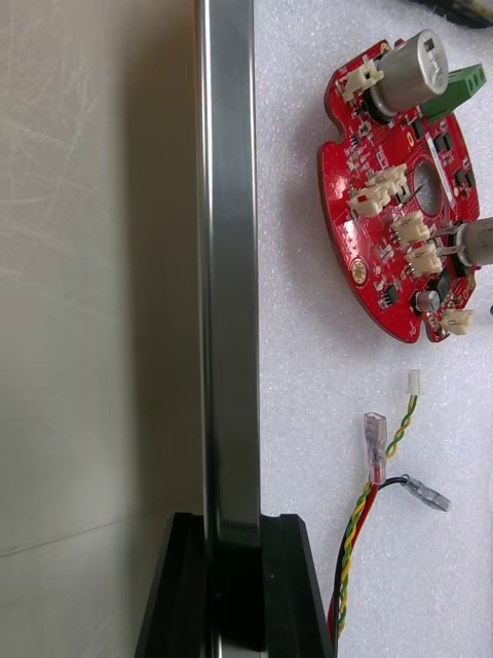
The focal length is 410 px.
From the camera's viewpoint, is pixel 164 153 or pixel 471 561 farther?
pixel 471 561

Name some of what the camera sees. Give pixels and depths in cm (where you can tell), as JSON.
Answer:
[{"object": "metal tray", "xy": [229, 257]}, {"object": "round red circuit board", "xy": [395, 206], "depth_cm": 15.0}]

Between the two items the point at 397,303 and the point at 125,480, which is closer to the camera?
the point at 125,480

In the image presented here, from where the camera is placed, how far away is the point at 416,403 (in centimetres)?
17.7

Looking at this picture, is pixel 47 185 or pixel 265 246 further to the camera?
pixel 265 246

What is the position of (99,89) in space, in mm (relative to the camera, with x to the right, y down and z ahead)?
(-39, -67, 113)

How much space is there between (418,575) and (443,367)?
0.317ft

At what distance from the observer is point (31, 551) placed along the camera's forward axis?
0.113 m

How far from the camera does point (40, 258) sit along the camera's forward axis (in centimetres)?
10.9

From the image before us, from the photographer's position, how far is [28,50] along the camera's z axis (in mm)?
105

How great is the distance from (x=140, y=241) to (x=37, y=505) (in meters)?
0.081

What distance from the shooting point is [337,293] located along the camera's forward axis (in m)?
0.154

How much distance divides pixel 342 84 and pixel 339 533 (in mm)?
167

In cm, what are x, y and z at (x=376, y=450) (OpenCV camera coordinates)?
(5.6, 4.9, 16.2)

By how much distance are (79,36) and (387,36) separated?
0.118m

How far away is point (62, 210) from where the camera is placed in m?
0.111

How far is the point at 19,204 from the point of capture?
4.18 inches

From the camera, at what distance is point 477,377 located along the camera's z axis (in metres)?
0.195
